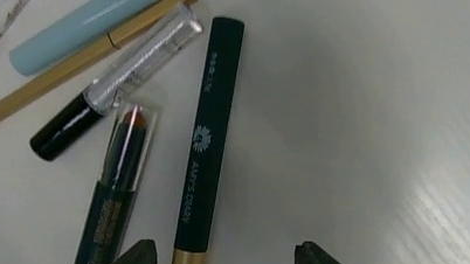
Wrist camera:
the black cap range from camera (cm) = 19.6
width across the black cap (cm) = 1.3
